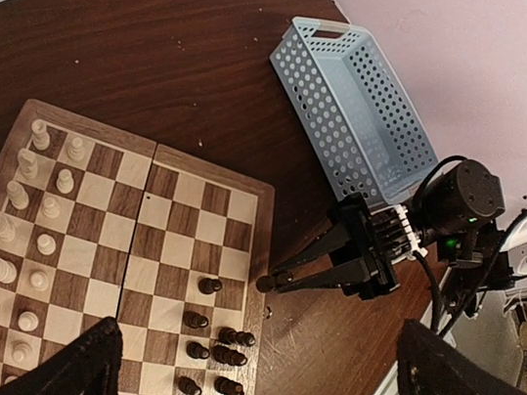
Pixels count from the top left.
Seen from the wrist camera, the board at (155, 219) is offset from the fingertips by 10 cm left.
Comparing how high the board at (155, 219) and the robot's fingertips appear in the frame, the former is higher.
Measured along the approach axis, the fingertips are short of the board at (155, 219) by 19 cm.
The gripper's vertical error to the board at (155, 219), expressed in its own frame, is 8 cm down.
